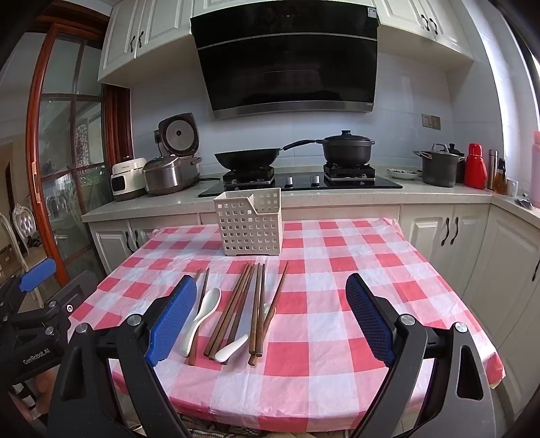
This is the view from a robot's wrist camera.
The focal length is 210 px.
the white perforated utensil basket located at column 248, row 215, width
5.9 inches wide.
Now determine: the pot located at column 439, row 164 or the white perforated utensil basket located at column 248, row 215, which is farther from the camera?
That's the pot.
